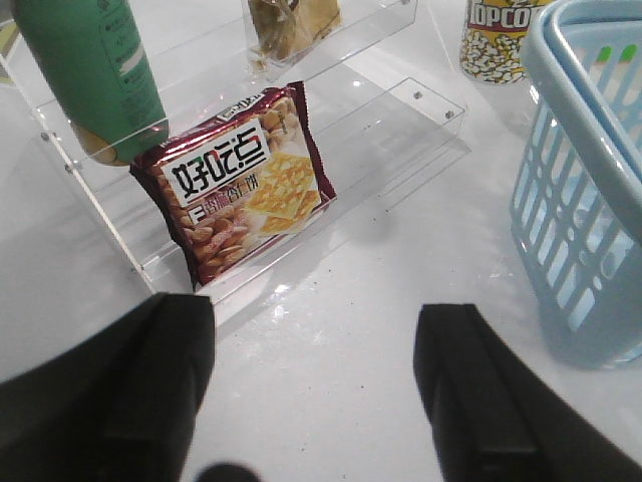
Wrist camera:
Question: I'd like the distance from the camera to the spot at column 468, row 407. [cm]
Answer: 7.9 cm

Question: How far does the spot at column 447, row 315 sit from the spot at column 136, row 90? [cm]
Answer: 29.2 cm

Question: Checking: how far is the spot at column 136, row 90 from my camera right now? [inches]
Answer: 13.0 in

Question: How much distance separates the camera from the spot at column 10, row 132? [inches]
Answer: 21.6 in

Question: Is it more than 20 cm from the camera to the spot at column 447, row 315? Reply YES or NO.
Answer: NO

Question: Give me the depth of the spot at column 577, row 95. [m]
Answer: 0.270 m

